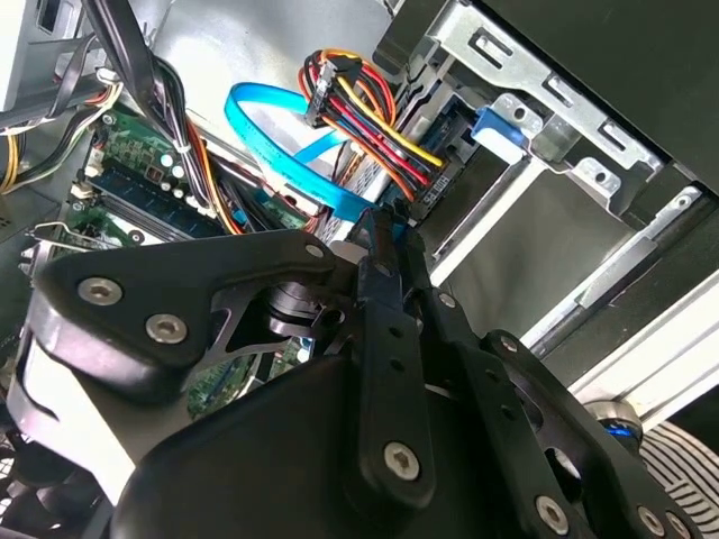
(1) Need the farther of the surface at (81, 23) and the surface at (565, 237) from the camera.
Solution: surface at (81, 23)
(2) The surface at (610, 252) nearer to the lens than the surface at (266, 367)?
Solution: yes
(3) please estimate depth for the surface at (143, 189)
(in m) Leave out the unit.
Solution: 0.295
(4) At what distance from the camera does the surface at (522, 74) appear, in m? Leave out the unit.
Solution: 0.121
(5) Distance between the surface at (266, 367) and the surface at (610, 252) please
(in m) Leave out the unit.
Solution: 0.233
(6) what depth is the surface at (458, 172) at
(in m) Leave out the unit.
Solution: 0.147
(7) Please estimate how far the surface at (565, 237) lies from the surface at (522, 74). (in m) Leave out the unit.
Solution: 0.101
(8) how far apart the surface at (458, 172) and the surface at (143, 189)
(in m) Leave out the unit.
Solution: 0.231
